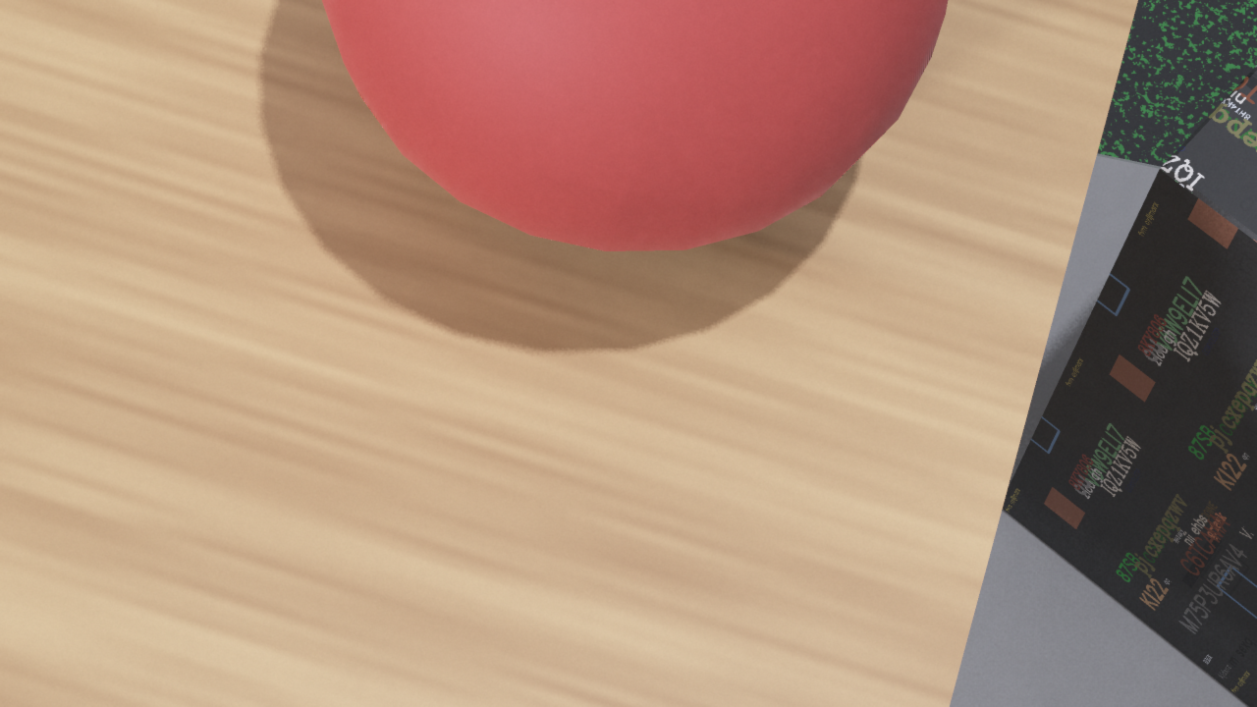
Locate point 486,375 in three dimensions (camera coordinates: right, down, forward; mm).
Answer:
(-15, 2, 315)

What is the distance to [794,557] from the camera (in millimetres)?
309

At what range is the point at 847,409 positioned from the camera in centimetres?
31.7

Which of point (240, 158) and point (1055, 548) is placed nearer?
point (240, 158)

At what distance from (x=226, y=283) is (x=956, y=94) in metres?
0.082

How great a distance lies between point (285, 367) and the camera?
31.3cm

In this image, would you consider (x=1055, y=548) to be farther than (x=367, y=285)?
Yes

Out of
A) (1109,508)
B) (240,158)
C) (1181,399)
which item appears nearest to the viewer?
(240,158)

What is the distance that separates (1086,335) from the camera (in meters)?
0.649

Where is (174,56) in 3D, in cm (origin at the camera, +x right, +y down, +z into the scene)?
(-4.9, -3.2, 32.9)

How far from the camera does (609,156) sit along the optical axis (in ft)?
0.934

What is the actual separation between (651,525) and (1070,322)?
459 millimetres

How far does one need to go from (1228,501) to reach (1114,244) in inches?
4.92

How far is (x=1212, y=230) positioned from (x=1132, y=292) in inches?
1.47

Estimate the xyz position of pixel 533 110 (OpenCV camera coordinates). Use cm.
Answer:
(-0.9, -2.2, 28.2)

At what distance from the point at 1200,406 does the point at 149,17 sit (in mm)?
354

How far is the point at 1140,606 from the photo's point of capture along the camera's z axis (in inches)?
28.13

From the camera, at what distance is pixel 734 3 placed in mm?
278

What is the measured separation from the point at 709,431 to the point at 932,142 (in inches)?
1.71

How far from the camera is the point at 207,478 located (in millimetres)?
307

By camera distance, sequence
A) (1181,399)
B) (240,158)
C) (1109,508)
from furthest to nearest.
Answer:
1. (1109,508)
2. (1181,399)
3. (240,158)

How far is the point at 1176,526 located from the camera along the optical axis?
67.8 centimetres
